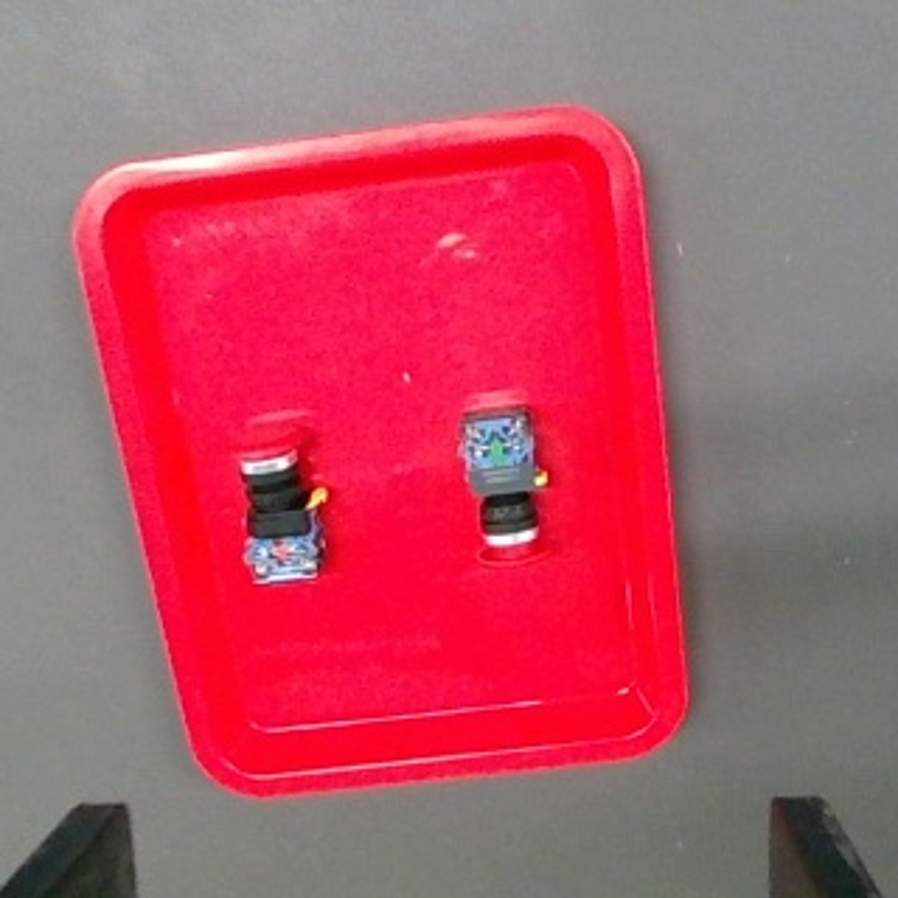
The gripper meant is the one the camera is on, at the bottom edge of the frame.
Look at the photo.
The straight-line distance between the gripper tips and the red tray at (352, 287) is 40.7 cm.
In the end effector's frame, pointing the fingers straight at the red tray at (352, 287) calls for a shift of 7.6 cm to the left and 11.5 cm up.
